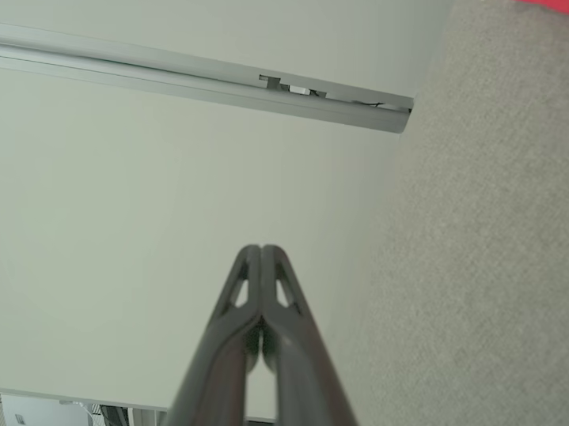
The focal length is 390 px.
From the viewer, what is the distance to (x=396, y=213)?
0.36 metres

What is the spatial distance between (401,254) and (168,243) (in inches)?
23.98

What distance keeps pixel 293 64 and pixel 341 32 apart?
8.6 centimetres

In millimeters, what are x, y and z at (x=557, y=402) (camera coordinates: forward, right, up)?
(157, 113, -79)

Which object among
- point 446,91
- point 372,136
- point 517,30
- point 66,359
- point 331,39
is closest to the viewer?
point 517,30

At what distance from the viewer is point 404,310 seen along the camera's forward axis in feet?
0.99

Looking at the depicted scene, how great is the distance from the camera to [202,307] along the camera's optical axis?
0.93 meters

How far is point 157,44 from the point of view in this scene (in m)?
0.61

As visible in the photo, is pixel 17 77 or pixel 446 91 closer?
pixel 446 91

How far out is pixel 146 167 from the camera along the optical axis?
0.73 meters

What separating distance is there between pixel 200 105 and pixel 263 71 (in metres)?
0.12

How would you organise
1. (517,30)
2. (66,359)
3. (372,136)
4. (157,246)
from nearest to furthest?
(517,30)
(372,136)
(157,246)
(66,359)

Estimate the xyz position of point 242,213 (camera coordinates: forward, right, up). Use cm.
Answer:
(78.5, -8.5, -0.1)

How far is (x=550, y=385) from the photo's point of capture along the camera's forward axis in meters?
0.16

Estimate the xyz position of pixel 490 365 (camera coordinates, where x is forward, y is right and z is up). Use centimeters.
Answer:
(19.8, 10.6, -7.9)

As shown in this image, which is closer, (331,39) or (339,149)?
(331,39)

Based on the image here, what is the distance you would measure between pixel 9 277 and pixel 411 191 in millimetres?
947

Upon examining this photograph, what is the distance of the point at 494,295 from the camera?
205 millimetres

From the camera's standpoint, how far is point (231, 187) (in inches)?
29.61

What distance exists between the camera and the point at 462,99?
0.28 metres

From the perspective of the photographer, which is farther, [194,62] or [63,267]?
[63,267]

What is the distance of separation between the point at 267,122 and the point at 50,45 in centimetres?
37.0

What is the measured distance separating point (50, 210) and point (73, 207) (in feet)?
0.17
